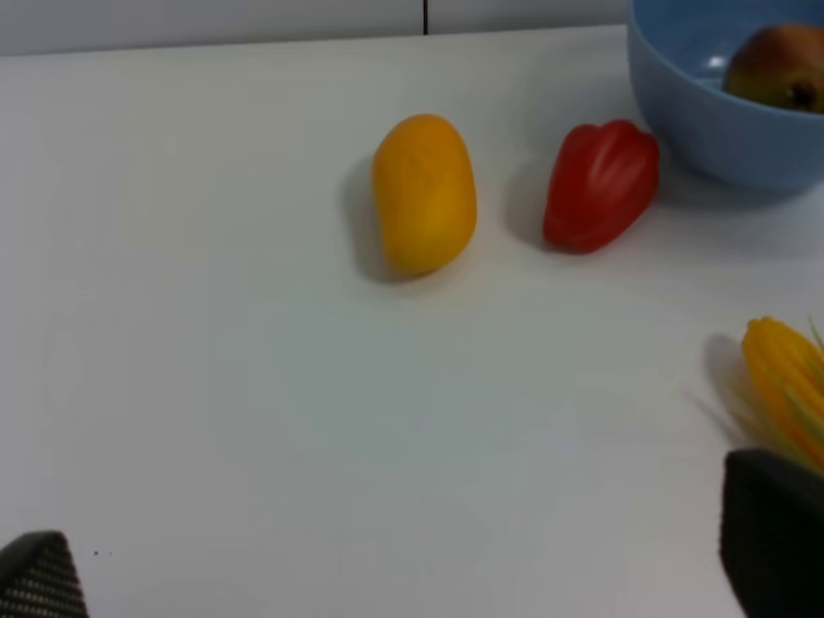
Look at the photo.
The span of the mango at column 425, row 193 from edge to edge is 5.5 cm.
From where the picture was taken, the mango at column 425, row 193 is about 39.5 cm away.
